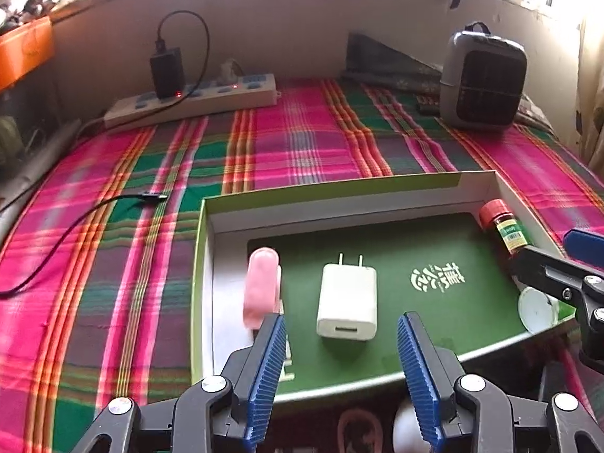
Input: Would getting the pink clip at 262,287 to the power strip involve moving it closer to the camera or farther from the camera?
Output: Farther.
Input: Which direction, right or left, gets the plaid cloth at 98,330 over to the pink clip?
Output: Right.
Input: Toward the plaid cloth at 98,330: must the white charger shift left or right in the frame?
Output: Left.
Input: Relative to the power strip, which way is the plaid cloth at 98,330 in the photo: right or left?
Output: Left.
